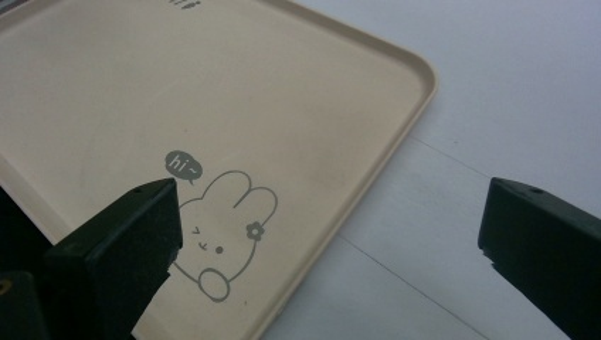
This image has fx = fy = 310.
Q1. At which pixel can you see the printed rabbit, and how far away, in inches? Answer in JSON.
A1. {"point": [218, 234], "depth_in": 7.6}

